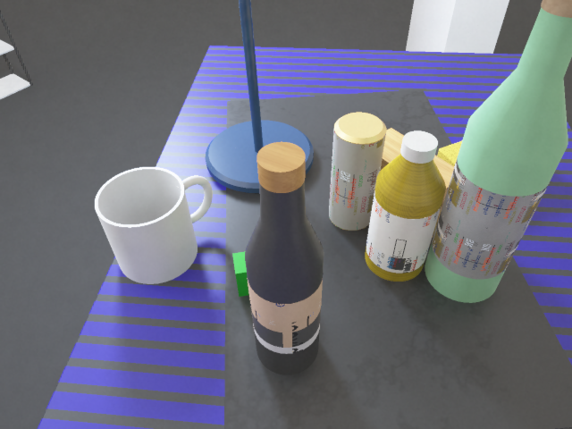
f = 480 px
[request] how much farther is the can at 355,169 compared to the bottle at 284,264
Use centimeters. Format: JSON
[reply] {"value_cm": 15.9}
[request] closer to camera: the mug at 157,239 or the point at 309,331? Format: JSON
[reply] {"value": "point at 309,331"}
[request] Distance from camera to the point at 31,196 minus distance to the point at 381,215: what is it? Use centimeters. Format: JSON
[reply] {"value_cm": 115.0}
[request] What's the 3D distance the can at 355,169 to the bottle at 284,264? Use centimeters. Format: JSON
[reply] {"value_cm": 19.3}
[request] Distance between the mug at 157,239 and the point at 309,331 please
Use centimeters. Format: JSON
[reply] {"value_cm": 17.9}
